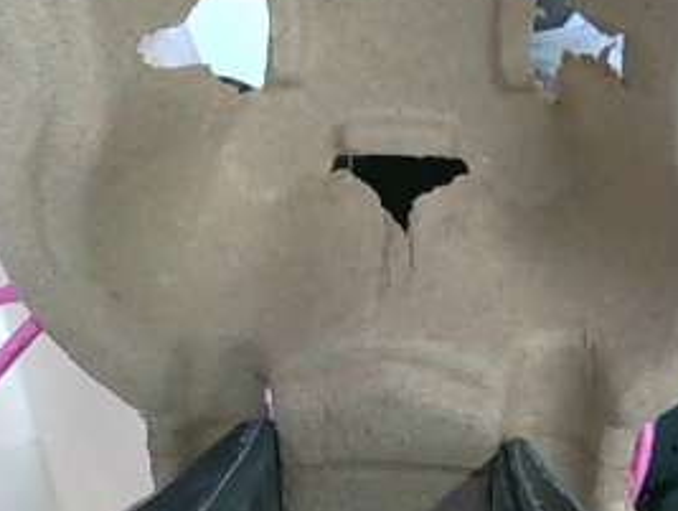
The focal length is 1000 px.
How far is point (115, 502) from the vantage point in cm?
47.6

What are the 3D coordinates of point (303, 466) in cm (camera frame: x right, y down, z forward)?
(-0.5, 3.1, 14.4)

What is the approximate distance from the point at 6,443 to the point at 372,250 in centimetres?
36.2

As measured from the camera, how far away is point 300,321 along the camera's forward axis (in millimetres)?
144

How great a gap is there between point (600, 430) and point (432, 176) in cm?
4.6

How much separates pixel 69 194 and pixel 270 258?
31 mm

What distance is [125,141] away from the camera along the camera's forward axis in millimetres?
134

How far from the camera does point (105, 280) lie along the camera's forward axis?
0.14 m

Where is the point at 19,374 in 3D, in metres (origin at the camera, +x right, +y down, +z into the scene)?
(-0.149, 0.056, 0.475)

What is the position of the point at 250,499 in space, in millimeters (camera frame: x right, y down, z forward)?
(-11, 29, 118)

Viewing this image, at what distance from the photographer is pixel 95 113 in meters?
0.13

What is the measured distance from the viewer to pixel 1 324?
47.8cm

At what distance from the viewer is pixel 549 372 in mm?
140

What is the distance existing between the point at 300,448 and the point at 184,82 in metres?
0.05

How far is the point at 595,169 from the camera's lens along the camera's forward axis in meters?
0.14

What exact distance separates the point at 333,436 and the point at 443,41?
5.8 cm

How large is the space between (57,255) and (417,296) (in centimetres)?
4.9

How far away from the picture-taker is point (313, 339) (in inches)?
5.61
